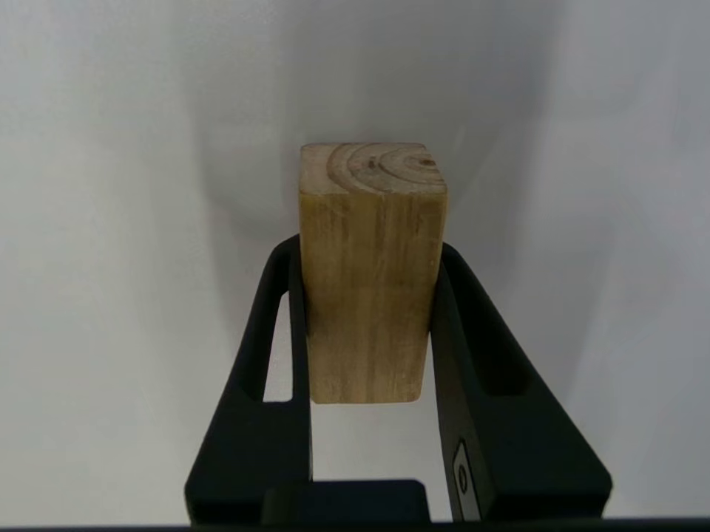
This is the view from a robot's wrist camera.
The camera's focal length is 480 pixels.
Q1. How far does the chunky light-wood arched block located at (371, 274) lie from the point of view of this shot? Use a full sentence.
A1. In this image, the depth of the chunky light-wood arched block located at (371, 274) is roughly 10.1 cm.

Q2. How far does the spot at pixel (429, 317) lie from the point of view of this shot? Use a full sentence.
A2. In this image, the depth of the spot at pixel (429, 317) is roughly 10.8 cm.

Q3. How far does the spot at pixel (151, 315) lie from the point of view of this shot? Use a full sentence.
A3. In this image, the depth of the spot at pixel (151, 315) is roughly 14.4 cm.

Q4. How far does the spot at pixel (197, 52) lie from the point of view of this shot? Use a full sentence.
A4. In this image, the depth of the spot at pixel (197, 52) is roughly 10.8 cm.

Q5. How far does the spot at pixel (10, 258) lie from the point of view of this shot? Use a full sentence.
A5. In this image, the depth of the spot at pixel (10, 258) is roughly 13.2 cm.

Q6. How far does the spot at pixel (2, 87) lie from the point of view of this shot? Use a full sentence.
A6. In this image, the depth of the spot at pixel (2, 87) is roughly 11.0 cm.

